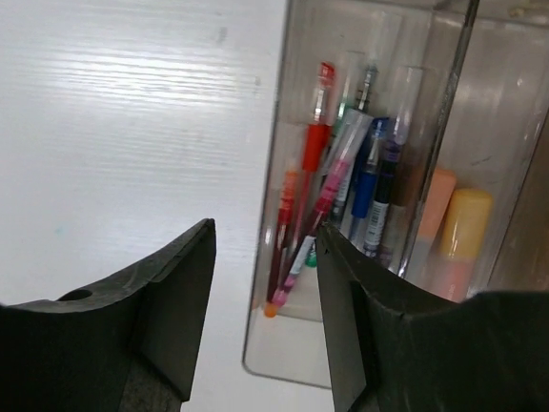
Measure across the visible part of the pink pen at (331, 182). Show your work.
Actual size ≈ 14.4 cm
Edge pixels: (279, 308), (361, 112)
Size in pixels = √((361 - 279)² + (308 - 112)²) = 212 px
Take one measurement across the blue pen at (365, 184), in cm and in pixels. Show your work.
Actual size ≈ 8.1 cm
Edge pixels: (355, 239), (379, 118)
Size in pixels = √((379 - 355)² + (239 - 118)²) = 123 px
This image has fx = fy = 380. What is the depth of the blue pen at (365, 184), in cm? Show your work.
Distance = focal length · actual size / size in pixels = 380 · 8.1 / 123 = 25.0 cm
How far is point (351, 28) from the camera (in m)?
0.218
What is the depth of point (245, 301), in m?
0.281
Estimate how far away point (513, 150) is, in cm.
23.0
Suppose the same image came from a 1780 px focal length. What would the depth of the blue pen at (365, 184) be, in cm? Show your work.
Distance = focal length · actual size / size in pixels = 1780 · 8.1 / 123 = 117.2 cm
